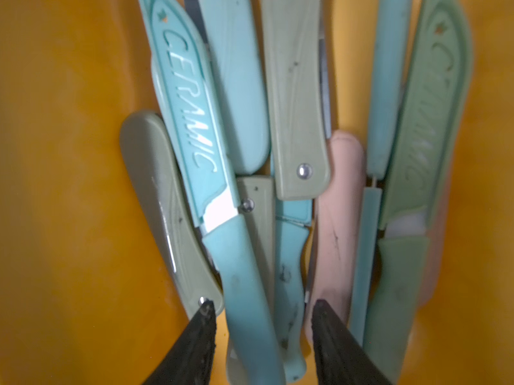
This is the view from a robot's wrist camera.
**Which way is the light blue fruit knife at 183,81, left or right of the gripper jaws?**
left

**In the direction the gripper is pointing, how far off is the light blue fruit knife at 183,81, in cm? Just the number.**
2.6

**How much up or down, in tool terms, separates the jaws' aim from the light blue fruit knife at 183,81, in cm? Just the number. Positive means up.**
+8.6

